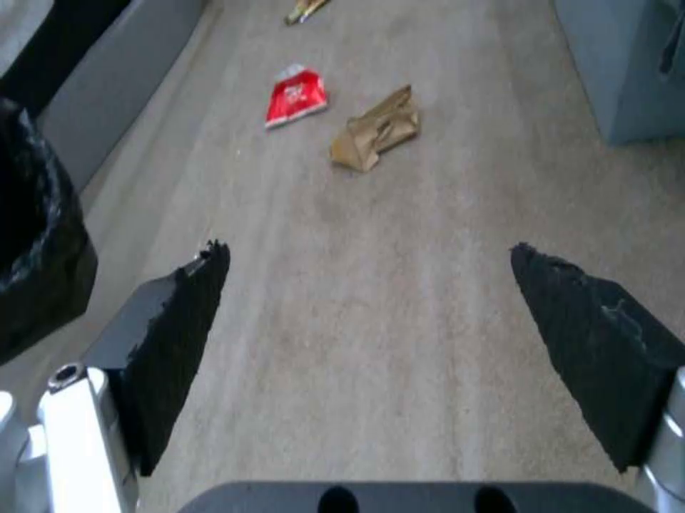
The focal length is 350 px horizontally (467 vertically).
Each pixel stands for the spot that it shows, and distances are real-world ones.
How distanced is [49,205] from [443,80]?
0.682m

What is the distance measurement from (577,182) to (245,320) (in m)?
0.542

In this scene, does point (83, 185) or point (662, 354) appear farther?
point (83, 185)

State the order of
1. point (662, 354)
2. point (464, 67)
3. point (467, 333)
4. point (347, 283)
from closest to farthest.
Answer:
1. point (662, 354)
2. point (467, 333)
3. point (347, 283)
4. point (464, 67)

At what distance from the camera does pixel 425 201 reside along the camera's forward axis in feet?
1.918

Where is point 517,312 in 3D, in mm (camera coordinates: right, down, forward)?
(226, 55, 448)

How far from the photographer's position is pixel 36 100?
91.2 centimetres

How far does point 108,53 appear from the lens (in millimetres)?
1073

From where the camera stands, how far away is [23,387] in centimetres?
69.3

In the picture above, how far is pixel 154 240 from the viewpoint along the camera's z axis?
0.791 metres

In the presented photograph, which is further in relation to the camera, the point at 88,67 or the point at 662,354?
the point at 88,67

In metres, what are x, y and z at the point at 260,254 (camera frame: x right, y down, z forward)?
(-0.155, -0.003, 0.657)

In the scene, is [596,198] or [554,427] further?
[596,198]

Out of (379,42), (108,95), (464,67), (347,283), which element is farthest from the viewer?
(108,95)

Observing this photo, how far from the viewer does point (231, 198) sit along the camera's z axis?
0.772 m

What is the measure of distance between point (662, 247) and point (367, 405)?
395mm

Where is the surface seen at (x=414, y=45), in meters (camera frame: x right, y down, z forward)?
(0.170, -0.375, 0.818)

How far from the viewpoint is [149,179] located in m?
0.935

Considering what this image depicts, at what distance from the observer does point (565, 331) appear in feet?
0.319

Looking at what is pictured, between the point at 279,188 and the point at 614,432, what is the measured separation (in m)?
0.692

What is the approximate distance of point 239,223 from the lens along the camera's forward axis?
721mm

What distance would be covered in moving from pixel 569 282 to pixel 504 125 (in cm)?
58.6

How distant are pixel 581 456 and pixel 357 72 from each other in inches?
28.58
